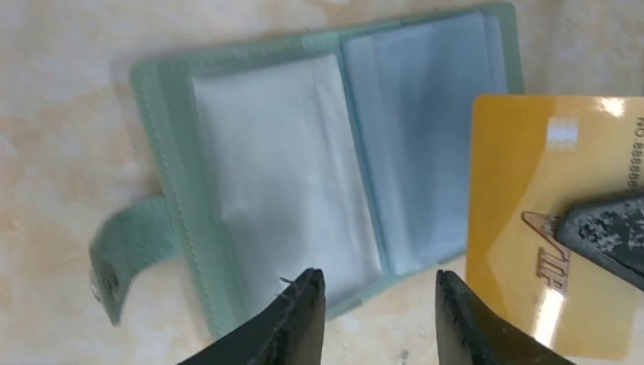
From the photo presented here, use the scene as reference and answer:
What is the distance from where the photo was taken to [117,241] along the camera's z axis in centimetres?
16.9

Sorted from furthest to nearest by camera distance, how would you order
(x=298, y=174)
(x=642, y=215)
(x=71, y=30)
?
(x=298, y=174)
(x=71, y=30)
(x=642, y=215)

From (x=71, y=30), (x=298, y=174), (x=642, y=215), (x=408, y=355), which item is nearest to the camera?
(x=642, y=215)

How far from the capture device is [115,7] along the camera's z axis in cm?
17.0

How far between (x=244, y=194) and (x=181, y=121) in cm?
3.3

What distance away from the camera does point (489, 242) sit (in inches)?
6.38

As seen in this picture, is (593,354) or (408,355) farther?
(408,355)

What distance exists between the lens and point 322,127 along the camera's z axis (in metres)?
0.195

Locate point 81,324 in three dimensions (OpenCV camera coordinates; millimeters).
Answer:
(-77, 46, 174)

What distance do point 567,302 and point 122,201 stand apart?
0.147 metres

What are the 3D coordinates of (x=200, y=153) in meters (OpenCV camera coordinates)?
(-0.040, -0.009, 0.180)

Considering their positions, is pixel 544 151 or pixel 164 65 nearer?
pixel 544 151

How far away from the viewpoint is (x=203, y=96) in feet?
0.582

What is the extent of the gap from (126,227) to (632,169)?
0.156m

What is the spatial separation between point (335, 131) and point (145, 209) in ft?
0.233

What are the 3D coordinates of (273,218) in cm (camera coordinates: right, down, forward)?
(-1.7, 1.4, 19.5)

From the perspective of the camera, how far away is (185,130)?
17.8 centimetres

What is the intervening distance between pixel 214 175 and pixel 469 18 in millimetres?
117

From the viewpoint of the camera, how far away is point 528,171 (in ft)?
0.499

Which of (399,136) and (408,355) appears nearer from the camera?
(399,136)

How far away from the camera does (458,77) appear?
0.209m

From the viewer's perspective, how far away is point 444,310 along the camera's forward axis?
12.3cm

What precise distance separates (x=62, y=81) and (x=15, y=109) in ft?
0.049
